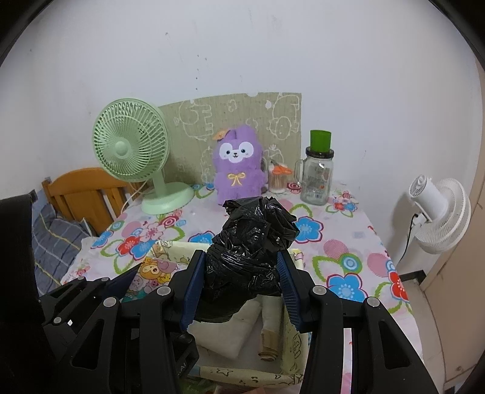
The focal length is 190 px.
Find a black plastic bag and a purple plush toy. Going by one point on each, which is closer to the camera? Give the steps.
Black plastic bag: pixel (241, 271), depth ≈ 10.6 cm
Purple plush toy: pixel (238, 153), depth ≈ 47.4 cm
Compare the depths: 10.6 < 47.4
Closer: black plastic bag
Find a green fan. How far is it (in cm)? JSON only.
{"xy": [130, 134], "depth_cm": 33.6}
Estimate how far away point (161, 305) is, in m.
0.07
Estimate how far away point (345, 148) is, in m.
0.51
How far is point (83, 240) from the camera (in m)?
0.57
